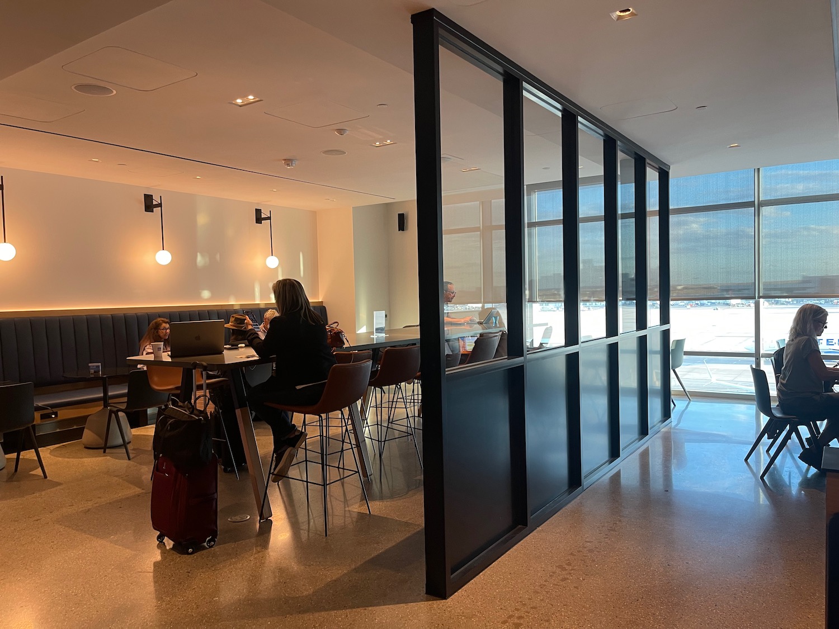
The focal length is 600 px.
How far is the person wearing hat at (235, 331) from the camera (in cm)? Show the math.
Endpoints: (235, 314), (235, 345)
Actual span ≈ 23.0 cm
Span in the image = 345 - 314 = 31 px
Distance from the camera = focal length * actual span / span in the image = 600 * 23.0 / 31 = 445.2 cm
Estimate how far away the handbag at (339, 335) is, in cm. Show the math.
Endpoints: (330, 323), (342, 347)
Actual span ≈ 23.2 cm
Span in the image = sqrt((342 - 330)^2 + (347 - 323)^2) = 27 px
Distance from the camera = focal length * actual span / span in the image = 600 * 23.2 / 27 = 515.6 cm
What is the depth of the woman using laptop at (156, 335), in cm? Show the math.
Endpoints: (168, 319), (139, 354)
Actual span ≈ 45.1 cm
Span in the image = sqrt((168 - 139)^2 + (354 - 319)^2) = 45 px
Distance from the camera = focal length * actual span / span in the image = 600 * 45.1 / 45 = 601.3 cm
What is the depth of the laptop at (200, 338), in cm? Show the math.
Endpoints: (169, 340), (224, 337)
Actual span ≈ 36.6 cm
Span in the image = sqrt((224 - 169)^2 + (340 - 337)^2) = 55 px
Distance from the camera = focal length * actual span / span in the image = 600 * 36.6 / 55 = 399.3 cm
